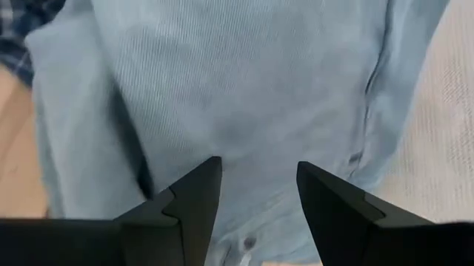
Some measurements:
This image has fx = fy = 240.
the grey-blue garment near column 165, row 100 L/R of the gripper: Left.
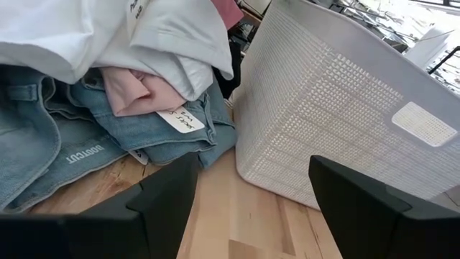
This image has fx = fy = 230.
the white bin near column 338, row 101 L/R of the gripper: Right.
